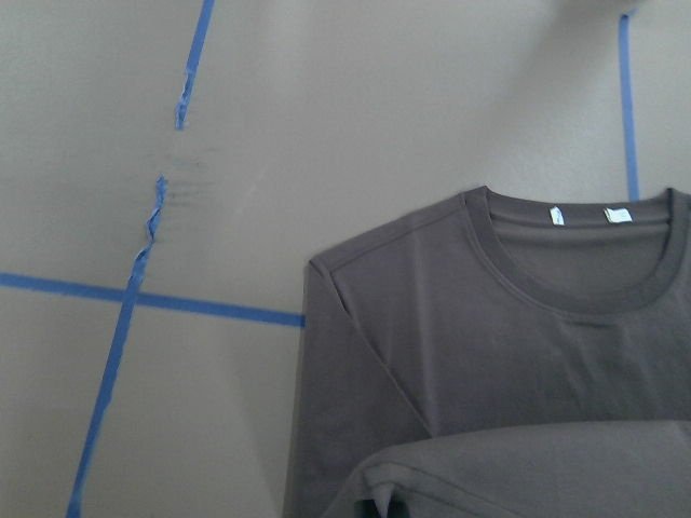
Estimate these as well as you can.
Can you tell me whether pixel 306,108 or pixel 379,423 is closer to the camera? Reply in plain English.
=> That's pixel 379,423.
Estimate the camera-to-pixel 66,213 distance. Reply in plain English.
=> I'd say 0.394 metres.
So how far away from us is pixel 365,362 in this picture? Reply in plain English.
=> Somewhere near 0.376 metres.
